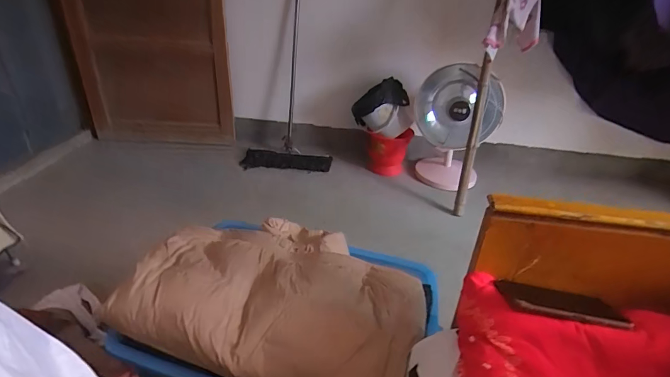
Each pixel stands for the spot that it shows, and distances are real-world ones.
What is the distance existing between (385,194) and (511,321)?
1.512 metres

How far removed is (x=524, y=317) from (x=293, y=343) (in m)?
0.360

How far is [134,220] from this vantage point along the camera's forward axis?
193.4cm

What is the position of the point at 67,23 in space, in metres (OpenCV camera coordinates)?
(-1.145, -0.704, 1.638)

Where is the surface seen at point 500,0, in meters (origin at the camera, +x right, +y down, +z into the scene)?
(0.627, -0.713, 1.455)

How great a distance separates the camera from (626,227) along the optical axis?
509 millimetres

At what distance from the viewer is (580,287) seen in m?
0.575

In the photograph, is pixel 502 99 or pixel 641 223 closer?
pixel 641 223

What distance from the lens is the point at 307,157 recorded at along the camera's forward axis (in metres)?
2.141

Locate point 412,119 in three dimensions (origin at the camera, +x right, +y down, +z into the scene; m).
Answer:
(0.393, -0.349, 1.940)

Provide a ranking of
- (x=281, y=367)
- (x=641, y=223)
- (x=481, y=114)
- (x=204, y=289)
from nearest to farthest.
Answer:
(x=641, y=223) → (x=281, y=367) → (x=204, y=289) → (x=481, y=114)

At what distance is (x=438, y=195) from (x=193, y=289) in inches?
57.80

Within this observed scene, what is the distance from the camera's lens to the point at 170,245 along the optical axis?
0.803 m

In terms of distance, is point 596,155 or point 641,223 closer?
point 641,223

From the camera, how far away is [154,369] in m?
0.656

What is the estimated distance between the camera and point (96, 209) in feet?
6.035

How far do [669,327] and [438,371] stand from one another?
30.6 cm

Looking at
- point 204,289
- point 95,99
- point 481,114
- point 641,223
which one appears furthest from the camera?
point 95,99

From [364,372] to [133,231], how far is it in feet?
5.390

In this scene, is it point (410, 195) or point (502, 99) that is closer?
point (502, 99)

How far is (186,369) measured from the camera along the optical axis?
65.3 cm

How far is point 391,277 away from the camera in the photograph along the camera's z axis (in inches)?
30.89

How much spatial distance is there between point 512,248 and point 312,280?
34.8cm
